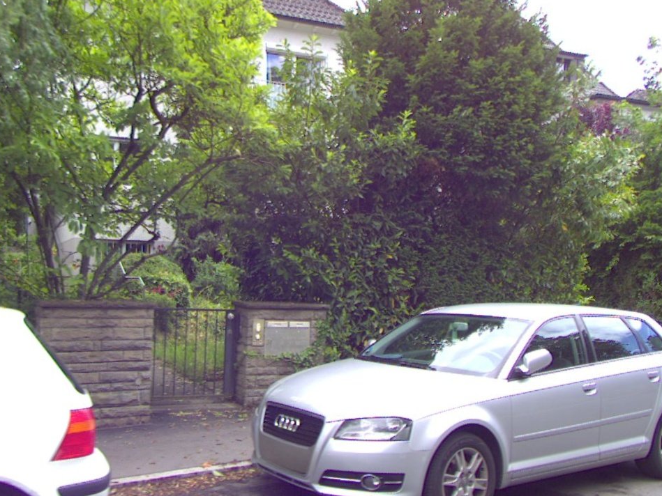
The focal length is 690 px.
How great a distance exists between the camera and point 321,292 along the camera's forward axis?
9.80 meters

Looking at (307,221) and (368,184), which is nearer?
(307,221)

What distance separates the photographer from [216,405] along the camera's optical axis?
727cm

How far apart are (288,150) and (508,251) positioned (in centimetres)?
399

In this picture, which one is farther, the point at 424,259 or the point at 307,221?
the point at 424,259

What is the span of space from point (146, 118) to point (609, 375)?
446 cm

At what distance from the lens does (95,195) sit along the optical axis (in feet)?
21.7

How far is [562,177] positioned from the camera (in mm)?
10311

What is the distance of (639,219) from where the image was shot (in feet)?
50.6

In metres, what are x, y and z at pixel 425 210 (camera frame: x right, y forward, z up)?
(1.20, 9.34, 0.46)

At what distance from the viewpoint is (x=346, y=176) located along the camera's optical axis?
806 centimetres

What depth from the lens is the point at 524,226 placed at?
10.4 metres

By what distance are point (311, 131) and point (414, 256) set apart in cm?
248

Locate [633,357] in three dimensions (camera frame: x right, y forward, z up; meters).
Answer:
(2.40, 5.95, -0.86)

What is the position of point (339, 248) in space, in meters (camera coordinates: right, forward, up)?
(0.08, 8.45, -0.01)

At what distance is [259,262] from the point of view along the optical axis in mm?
9337

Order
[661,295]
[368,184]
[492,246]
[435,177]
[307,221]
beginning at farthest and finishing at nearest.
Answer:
[661,295] > [492,246] > [435,177] > [368,184] > [307,221]

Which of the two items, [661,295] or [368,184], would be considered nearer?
[368,184]

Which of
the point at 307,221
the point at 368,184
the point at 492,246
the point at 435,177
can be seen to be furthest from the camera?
the point at 492,246

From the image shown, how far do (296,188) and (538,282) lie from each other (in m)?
4.18

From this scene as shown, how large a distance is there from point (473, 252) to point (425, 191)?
46.7 inches

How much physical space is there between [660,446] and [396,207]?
3932 millimetres

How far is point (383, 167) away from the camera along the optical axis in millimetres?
8881
